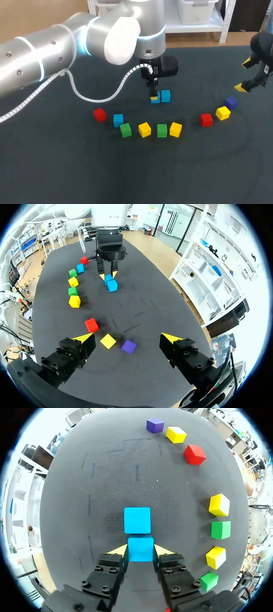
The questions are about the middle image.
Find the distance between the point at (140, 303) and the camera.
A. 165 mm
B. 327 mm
B

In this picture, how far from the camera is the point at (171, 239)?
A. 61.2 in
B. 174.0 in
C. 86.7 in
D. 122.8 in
D

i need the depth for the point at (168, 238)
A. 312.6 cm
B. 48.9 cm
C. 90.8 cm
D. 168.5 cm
A

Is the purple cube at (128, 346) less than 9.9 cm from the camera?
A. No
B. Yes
A

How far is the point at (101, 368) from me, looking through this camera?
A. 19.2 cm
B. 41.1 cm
A

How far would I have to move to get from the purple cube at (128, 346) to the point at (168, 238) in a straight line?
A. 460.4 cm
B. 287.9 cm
A

